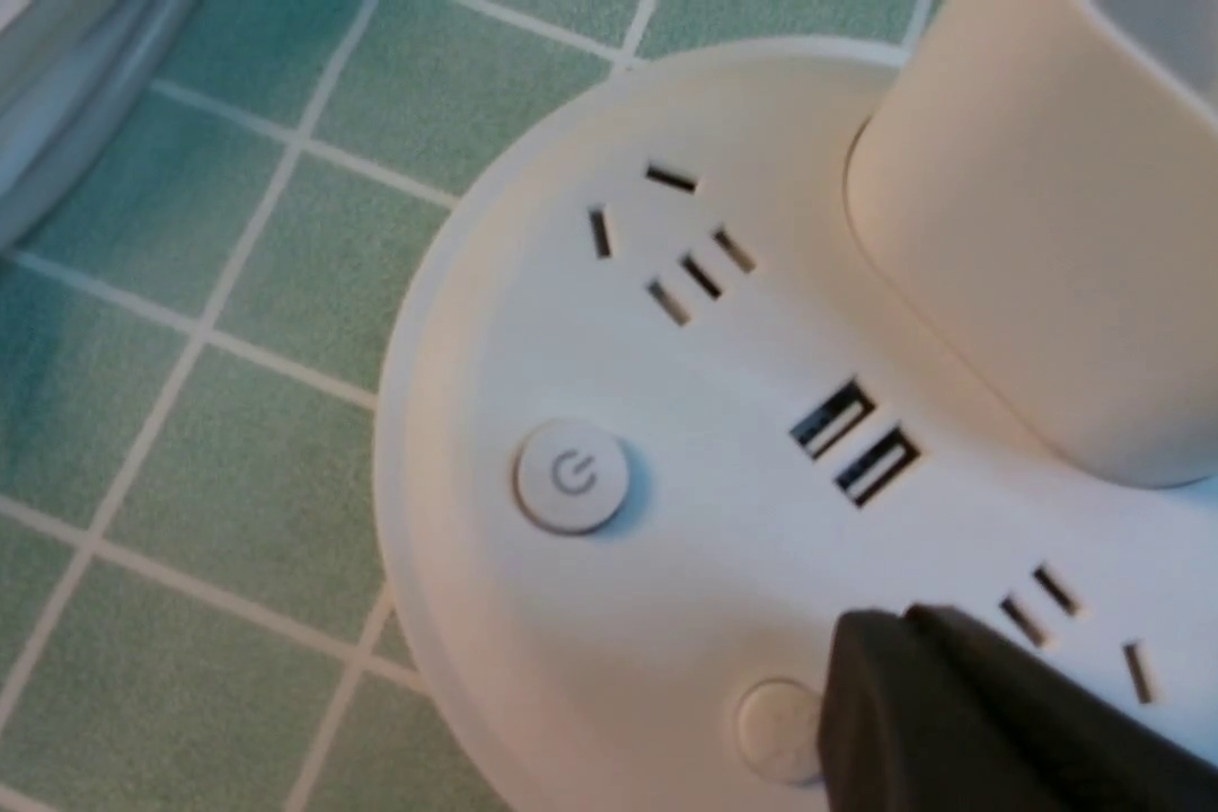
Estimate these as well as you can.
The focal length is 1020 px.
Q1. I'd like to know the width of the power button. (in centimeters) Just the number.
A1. 1.5

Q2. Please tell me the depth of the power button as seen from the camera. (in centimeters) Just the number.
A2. 13.4

